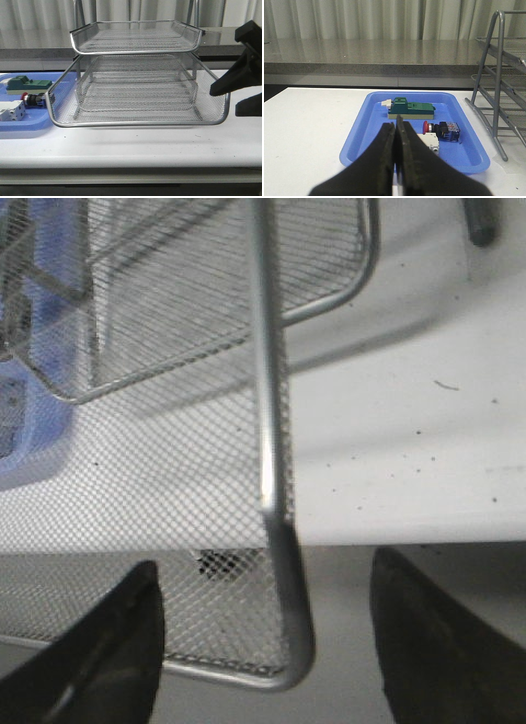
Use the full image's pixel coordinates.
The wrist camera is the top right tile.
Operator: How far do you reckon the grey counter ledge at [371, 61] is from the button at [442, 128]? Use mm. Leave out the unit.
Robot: 403
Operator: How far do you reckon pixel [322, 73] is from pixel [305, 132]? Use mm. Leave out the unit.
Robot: 299
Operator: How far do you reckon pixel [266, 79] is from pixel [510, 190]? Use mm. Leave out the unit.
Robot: 814
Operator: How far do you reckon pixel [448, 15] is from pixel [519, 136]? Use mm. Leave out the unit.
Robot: 901
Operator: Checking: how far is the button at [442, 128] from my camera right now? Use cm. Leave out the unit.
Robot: 43.1
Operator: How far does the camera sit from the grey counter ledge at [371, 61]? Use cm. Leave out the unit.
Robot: 73.3
